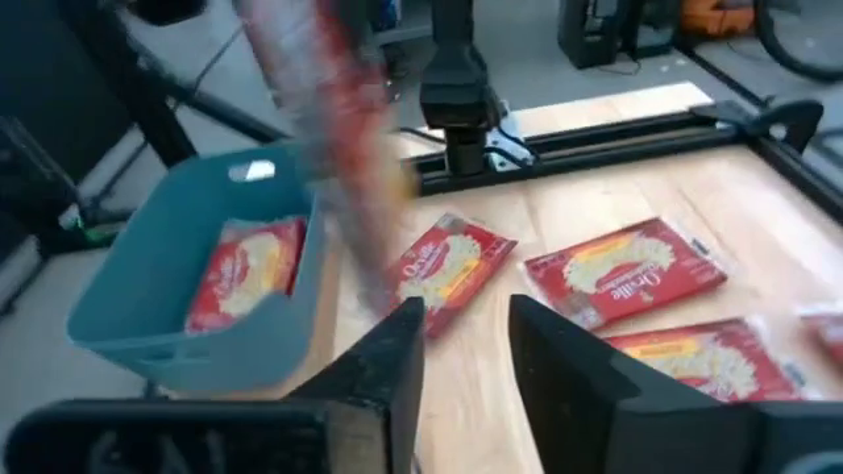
(1) quick check: the red popcorn bag seen at (639,267) left or right of the tool tip
A: left
B: right
Solution: B: right
(2) quick check: the yellow butter label seen at (677,348) left or right of the tool tip
A: right
B: left
Solution: A: right
(3) What advance is still needed to bring the fingertips level with the yellow butter label seen at (677,348)?
A: 21 centimetres
B: 68 centimetres
C: 38 centimetres
Solution: A: 21 centimetres
(4) Depth of the red popcorn bag seen at (639,267) from the viewer?
A: 71 centimetres
B: 42 centimetres
Solution: B: 42 centimetres
